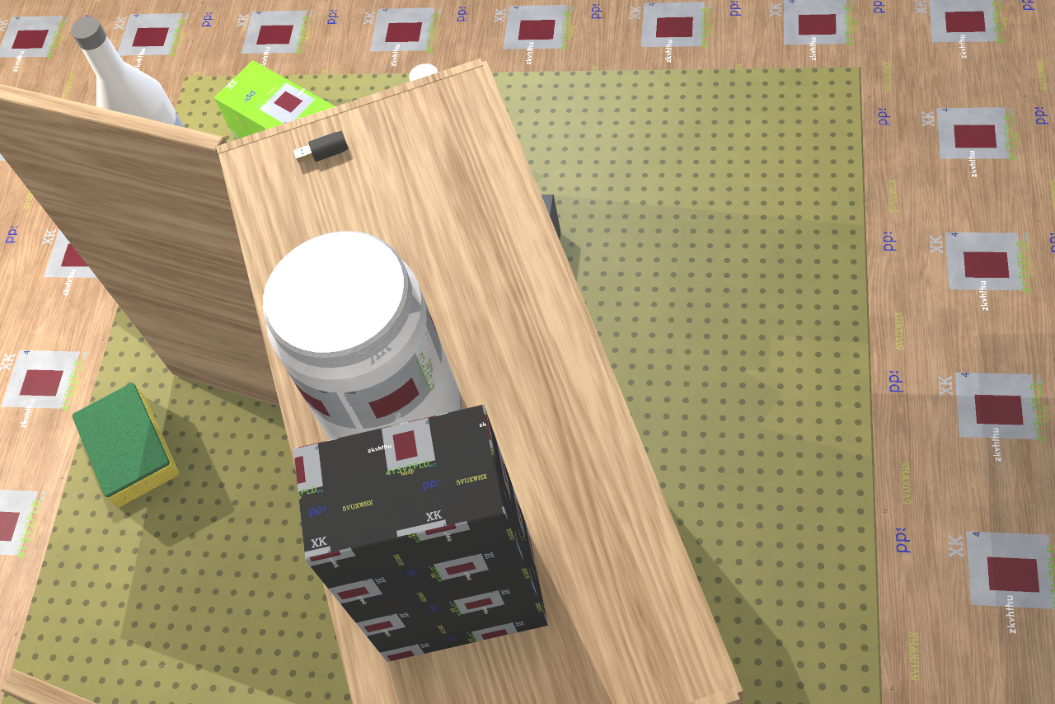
Input: Give me the range from the camera to the jar near (357, 335).
Output: 0.67m
Input: Can you measure the plug near (322, 147) to the box near (420, 533)?
Output: 0.41m
Input: What's the range from the camera to the box near (420, 533)?
Output: 0.59m
Input: What's the distance to the spot at (855, 321) from the camera position?
Output: 1.36m
Input: Give me the range from the camera to the sponge near (124, 445).
Output: 1.37m
